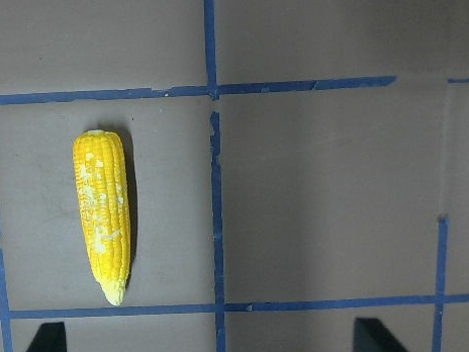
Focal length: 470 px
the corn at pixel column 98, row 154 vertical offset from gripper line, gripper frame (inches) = 1.3 up
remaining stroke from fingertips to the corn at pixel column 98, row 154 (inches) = 11.4
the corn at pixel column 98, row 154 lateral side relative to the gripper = left
